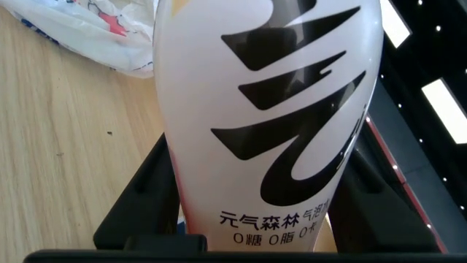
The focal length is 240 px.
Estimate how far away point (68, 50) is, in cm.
23.2
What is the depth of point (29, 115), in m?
0.17
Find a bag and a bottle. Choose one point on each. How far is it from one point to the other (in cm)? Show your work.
Bag: at (101, 28), depth ≈ 21.2 cm
Bottle: at (266, 63), depth ≈ 5.5 cm
Offset across the image ≈ 14.8 cm
Depth offset = 21.2 − 5.5 = 15.7 cm
Total distance = √(offset across the image² + depth offset²) = √(14.8² + 15.7²) = 21.6 cm
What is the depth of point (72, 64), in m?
0.23
